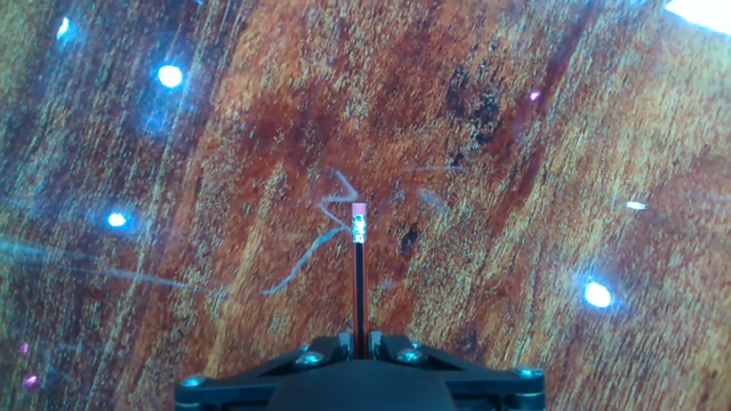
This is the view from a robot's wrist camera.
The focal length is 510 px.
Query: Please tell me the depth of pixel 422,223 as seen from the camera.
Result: Pixel 422,223 appears at a camera distance of 30.9 cm.
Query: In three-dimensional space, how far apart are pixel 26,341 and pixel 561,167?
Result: The distance separating pixel 26,341 and pixel 561,167 is roughly 35.0 cm.
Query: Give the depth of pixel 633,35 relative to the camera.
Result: Along the camera's viewing axis, pixel 633,35 is 29.5 cm out.
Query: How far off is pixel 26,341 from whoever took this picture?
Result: In camera coordinates, pixel 26,341 has a depth of 33.0 cm.
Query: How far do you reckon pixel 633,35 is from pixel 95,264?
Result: The distance from pixel 633,35 to pixel 95,264 is 34.9 cm.
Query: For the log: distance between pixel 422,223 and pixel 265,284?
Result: The Euclidean distance from pixel 422,223 to pixel 265,284 measures 10.3 cm.
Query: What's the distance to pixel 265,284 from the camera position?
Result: The scene depth at pixel 265,284 is 31.7 cm.
